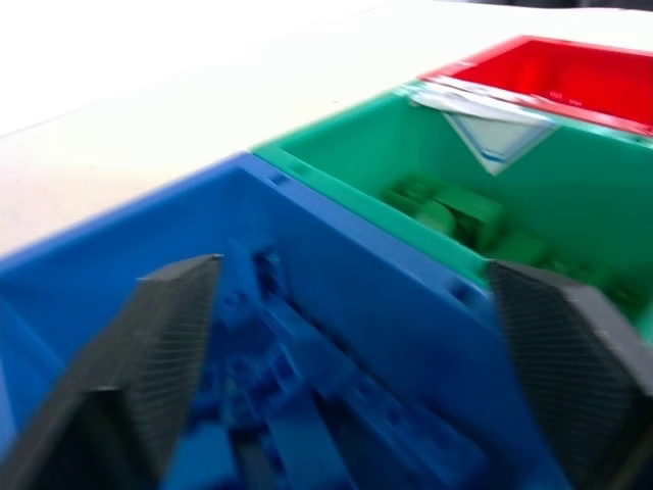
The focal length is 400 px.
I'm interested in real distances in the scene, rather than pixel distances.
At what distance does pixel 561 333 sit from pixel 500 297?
0.02m

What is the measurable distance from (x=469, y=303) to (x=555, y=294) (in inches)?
1.41

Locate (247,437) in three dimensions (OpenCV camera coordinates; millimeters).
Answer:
(-29, 71, 149)

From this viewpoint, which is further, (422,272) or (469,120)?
(469,120)

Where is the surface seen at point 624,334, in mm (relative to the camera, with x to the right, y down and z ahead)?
(48, 14, 64)

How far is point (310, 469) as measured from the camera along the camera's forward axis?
0.14 m

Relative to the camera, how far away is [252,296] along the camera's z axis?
196 millimetres

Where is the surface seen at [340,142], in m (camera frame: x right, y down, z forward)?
(0.007, -0.055, 0.213)

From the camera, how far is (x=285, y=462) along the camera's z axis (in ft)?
0.46

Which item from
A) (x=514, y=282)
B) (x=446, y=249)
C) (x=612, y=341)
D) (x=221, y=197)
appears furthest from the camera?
(x=221, y=197)

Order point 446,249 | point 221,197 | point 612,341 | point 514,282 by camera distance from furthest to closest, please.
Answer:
point 221,197 → point 446,249 → point 514,282 → point 612,341

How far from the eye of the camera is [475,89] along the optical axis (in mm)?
237

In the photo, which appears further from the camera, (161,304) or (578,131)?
(578,131)

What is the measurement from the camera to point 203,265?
0.09 meters

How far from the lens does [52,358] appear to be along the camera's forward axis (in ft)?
0.49

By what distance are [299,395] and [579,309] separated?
11.7 cm

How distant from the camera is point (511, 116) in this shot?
8.35 inches

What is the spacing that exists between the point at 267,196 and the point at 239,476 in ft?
0.34

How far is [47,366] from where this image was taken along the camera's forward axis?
141 mm

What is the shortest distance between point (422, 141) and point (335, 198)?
12.0cm

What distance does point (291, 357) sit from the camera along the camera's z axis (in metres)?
0.17

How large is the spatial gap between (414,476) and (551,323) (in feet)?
0.29

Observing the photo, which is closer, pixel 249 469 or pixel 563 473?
pixel 563 473
